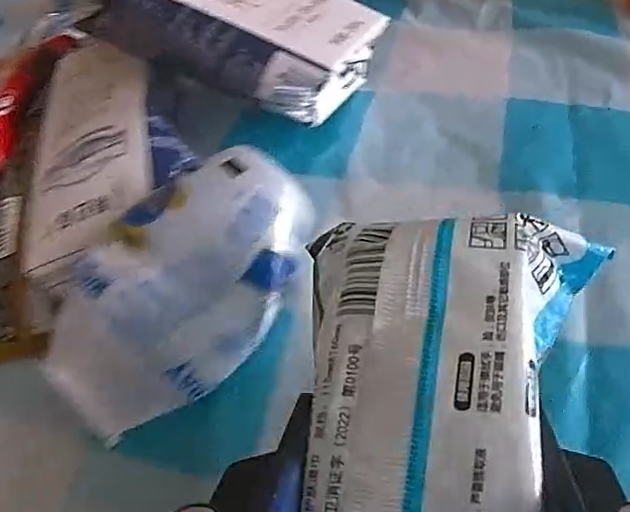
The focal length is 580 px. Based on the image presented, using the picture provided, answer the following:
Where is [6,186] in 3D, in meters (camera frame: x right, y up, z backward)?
(-0.130, 0.028, -0.217)

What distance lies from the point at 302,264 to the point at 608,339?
9.7 cm

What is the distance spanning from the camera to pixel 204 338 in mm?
158

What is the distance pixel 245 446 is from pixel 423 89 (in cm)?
16.0

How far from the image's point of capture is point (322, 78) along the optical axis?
0.644 ft

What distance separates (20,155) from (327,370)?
19.8cm

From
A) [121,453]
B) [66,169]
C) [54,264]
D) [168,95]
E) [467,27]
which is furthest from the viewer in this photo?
[467,27]

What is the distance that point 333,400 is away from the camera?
3.96 inches

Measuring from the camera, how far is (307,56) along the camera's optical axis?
0.642ft

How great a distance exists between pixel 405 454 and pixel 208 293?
0.286 feet

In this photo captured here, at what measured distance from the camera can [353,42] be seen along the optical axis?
0.21 m

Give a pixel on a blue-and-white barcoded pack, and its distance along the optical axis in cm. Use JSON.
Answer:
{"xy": [432, 357], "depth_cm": 9.9}

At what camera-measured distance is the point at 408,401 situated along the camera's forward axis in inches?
3.75

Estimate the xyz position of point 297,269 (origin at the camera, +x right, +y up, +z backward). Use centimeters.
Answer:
(-0.5, -0.4, -18.5)

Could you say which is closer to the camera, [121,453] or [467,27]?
[121,453]

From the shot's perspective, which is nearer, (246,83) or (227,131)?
(246,83)

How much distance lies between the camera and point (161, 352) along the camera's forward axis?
15.3 centimetres

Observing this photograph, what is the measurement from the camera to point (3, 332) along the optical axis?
0.18m
